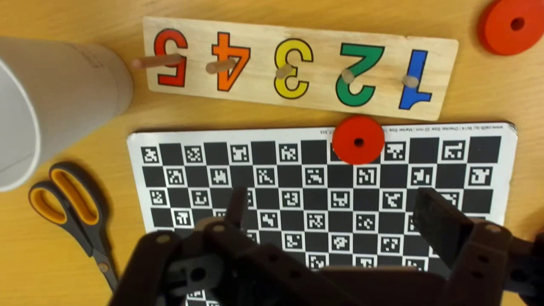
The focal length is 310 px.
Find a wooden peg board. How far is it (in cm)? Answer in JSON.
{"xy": [382, 56], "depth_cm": 20.7}
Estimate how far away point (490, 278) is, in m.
0.084
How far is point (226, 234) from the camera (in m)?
0.111
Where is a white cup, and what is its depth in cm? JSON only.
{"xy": [66, 80], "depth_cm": 17.5}
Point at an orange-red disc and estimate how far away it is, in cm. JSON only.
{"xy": [358, 135], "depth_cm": 22.4}
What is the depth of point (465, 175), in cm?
23.0
